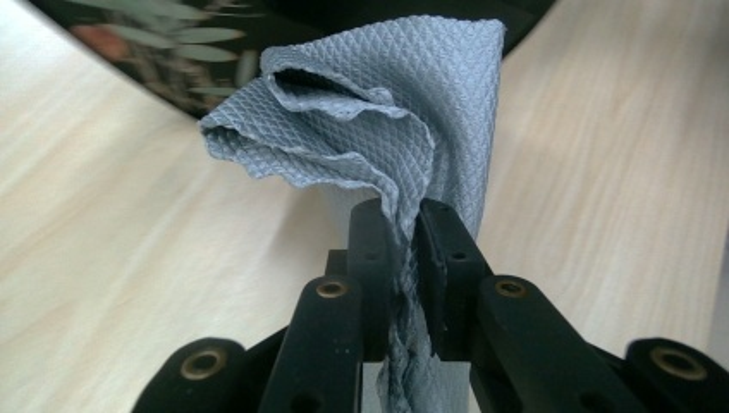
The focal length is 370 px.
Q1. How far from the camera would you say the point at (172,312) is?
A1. 14.6 centimetres

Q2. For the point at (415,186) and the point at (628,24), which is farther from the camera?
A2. The point at (628,24)

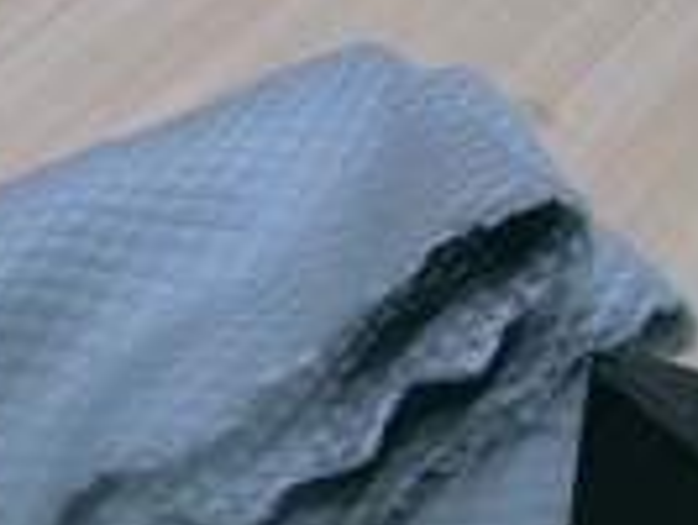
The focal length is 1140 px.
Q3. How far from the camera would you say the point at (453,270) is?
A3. 12.0 centimetres

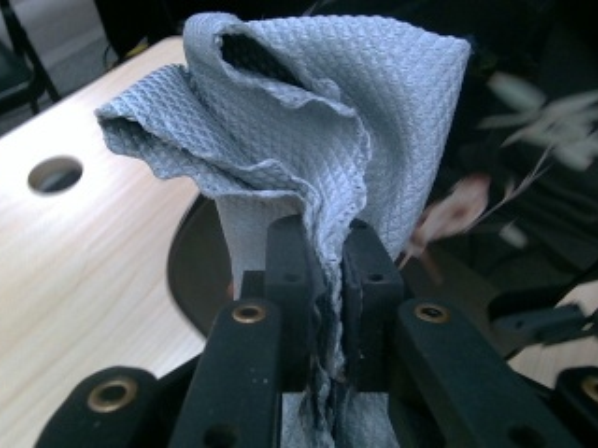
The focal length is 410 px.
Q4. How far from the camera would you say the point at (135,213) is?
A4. 35.3 centimetres

